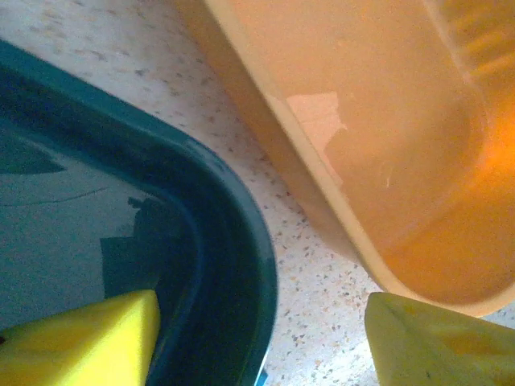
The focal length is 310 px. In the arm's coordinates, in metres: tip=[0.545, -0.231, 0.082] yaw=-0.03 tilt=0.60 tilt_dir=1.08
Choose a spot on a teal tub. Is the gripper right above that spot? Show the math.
Teal tub: at (241, 233)
Where the gripper would land: (259, 305)
Error right in the image ≈ -0.005 m
Error up in the image ≈ 0.021 m
Image right, in the arm's axes = (cos(yaw), sin(yaw)) = (cos(-0.03), sin(-0.03)) = (1.000, -0.030)
Image up, in the arm's axes = (-sin(yaw), cos(yaw)) = (0.030, 1.000)
Move = error right × image right + error up × image up = -0.005 × (1.000, -0.030) + 0.021 × (0.030, 1.000) = (-0.004, 0.021) m
Target = tip + move = (0.545, -0.231) + (-0.004, 0.021) = (0.541, -0.210) m
Length of the move = √((-0.004)² + 0.021²) = 0.021 m
Lined up (within 0.02 m)? 0.021 ≥ 0.02, so no
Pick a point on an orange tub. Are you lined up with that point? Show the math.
Orange tub: at (338, 161)
Where the gripper would land: (259, 305)
Error right in the image ≈ 0.060 m
Error up in the image ≈ 0.056 m
Image right, in the arm's axes = (cos(yaw), sin(yaw)) = (cos(-0.03), sin(-0.03)) = (1.000, -0.030)
Image up, in the arm's axes = (-sin(yaw), cos(yaw)) = (0.030, 1.000)
Move = error right × image right + error up × image up = 0.060 × (1.000, -0.030) + 0.056 × (0.030, 1.000) = (0.062, 0.054) m
Target = tip + move = (0.545, -0.231) + (0.062, 0.054) = (0.607, -0.177) m
Length of the move = √(0.062² + 0.054²) = 0.082 m
Lined up (within 0.02 m)? 0.082 ≥ 0.02, so no
